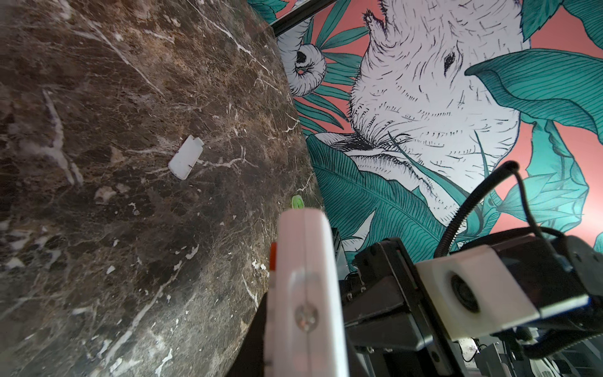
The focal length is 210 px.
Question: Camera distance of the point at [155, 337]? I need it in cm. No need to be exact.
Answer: Close to 19 cm.

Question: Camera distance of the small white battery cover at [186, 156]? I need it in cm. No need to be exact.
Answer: Close to 26 cm.

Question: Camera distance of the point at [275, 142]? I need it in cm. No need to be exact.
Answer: Close to 52 cm.

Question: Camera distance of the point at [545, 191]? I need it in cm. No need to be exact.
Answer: Close to 60 cm.

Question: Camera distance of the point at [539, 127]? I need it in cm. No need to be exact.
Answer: Close to 58 cm.

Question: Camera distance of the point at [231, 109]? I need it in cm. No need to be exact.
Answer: Close to 38 cm.

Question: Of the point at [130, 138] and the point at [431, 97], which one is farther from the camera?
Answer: The point at [431, 97] is the farther one.

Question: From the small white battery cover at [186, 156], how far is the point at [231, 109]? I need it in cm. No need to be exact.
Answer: It comes to 15 cm.

